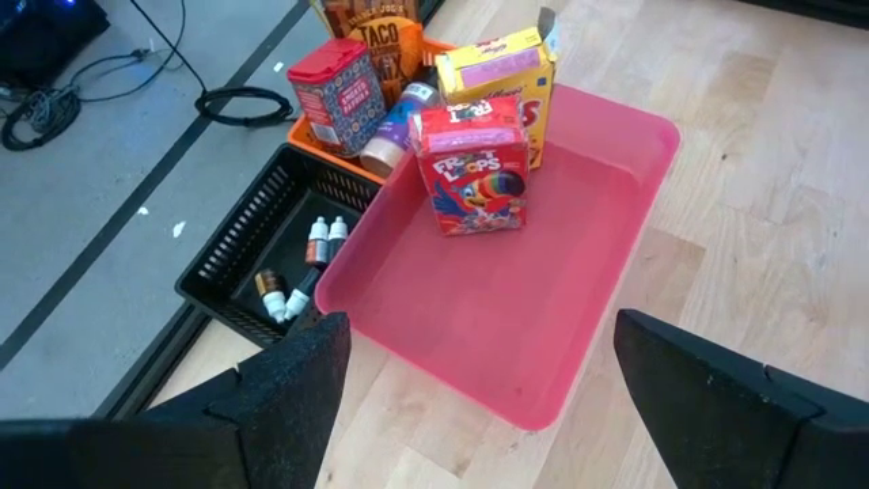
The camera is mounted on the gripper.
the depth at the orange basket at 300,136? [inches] ~15.3 in
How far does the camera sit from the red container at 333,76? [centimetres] ~35.0 cm
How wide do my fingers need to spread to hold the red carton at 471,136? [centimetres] ~7.1 cm
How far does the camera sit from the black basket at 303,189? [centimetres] ~41.9 cm
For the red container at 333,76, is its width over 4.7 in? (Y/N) N
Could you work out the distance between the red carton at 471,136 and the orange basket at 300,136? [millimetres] ~185 mm
